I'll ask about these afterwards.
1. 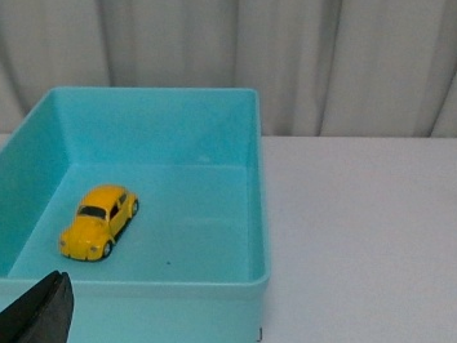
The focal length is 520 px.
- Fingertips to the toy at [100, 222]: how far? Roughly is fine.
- 39cm.
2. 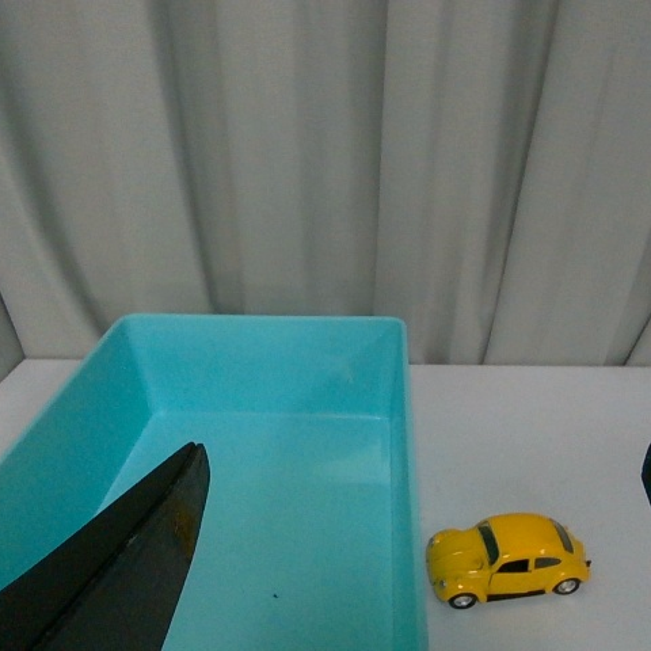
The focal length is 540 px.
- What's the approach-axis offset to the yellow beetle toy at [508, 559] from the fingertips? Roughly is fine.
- 14cm.
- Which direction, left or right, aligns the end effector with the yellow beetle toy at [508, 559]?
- Right.
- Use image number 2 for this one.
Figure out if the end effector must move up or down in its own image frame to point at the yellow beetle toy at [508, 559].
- Down.
